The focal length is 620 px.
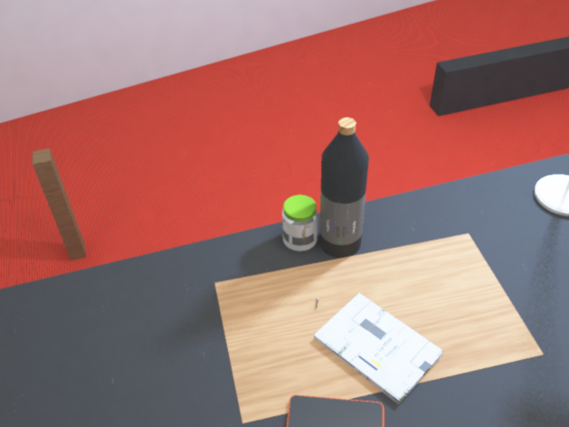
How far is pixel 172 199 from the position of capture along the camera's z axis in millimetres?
2677

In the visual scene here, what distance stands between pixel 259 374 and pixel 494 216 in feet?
2.075

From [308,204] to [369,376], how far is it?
0.365 meters

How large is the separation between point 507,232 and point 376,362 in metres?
0.448

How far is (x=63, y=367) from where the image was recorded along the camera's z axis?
1.111m

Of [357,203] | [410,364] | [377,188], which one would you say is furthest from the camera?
[377,188]

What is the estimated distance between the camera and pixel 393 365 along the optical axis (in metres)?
1.085

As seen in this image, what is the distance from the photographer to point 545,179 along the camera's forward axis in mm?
1413

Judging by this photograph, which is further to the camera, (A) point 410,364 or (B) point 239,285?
(B) point 239,285

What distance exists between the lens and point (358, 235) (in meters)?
1.258

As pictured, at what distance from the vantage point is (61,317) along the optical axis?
1190mm

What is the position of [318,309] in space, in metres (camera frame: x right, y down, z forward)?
(0.066, 0.185, 1.189)

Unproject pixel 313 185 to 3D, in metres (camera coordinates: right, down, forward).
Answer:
(0.127, -0.125, 2.724)

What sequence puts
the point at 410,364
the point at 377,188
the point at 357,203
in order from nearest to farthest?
the point at 410,364 < the point at 357,203 < the point at 377,188

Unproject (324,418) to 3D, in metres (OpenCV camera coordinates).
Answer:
(0.066, 0.338, 1.022)

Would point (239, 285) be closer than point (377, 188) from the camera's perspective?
Yes

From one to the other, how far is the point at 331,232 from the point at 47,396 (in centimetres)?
59.9

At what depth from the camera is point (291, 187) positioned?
8.904 ft

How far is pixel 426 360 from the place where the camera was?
3.576 ft

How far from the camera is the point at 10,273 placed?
94.41 inches

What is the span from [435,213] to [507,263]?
189 millimetres

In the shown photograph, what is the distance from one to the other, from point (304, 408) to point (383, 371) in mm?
153
